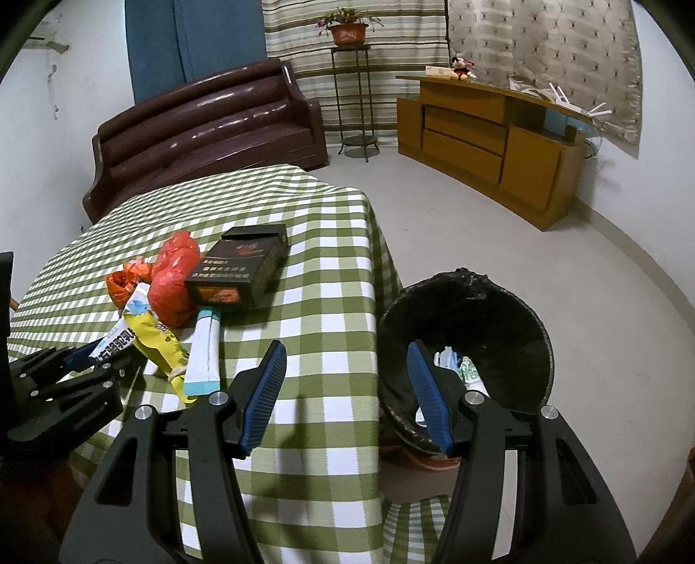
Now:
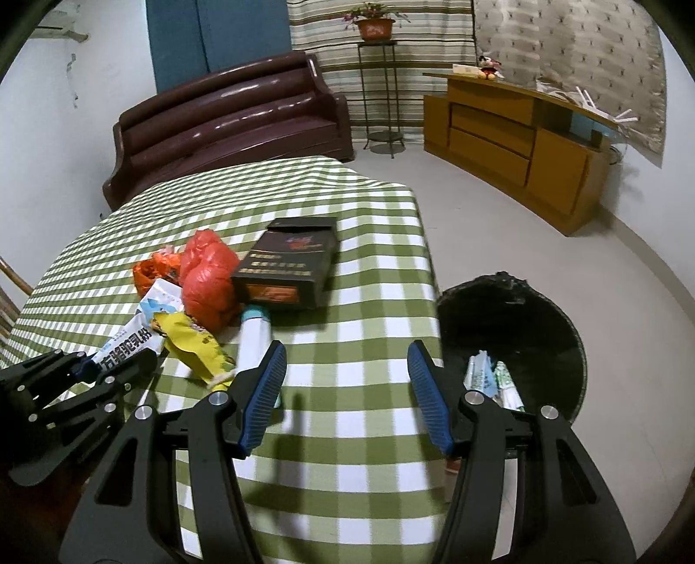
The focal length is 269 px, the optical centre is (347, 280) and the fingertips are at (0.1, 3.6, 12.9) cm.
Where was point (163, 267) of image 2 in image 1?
[132, 276]
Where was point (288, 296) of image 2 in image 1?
[233, 297]
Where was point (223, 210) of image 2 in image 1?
[190, 221]
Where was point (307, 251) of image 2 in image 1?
[251, 256]
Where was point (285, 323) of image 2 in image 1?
[236, 322]
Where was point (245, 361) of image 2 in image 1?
[196, 356]
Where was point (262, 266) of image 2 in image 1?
[211, 270]
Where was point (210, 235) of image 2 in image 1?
[175, 244]
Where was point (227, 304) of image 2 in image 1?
[183, 306]
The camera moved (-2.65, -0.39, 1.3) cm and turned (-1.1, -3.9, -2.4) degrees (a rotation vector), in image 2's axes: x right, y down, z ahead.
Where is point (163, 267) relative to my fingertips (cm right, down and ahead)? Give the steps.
Match in image 1: (132, 276)
Lens distortion: too large to triangulate
Depth by eye ≈ 17.9 cm
Right of the camera ≈ -14.8 cm
Down from the camera ≈ -1.0 cm
From the fingertips = (right, down, depth) - fingertips = (-14.8, -1.0, 17.9) - (0.1, 3.6, 12.9) = (-14.9, -4.6, 5.0) cm
Between the fingers? no
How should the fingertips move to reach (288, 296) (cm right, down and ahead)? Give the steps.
Match in image 1: (233, 297)
Lens distortion: too large to triangulate
Depth by eye ≈ 14.8 cm
Right of the camera = (x - centre x) * depth / focal length = (288 - 347) * 14.8 / 269 = -3.2 cm
Down from the camera = (y - centre y) * depth / focal length = (296 - 280) * 14.8 / 269 = 0.9 cm
From the fingertips = (right, down, depth) - fingertips = (-3.2, 0.9, 14.8) - (0.1, 3.6, 12.9) = (-3.3, -2.7, 1.9) cm
Between the fingers? no
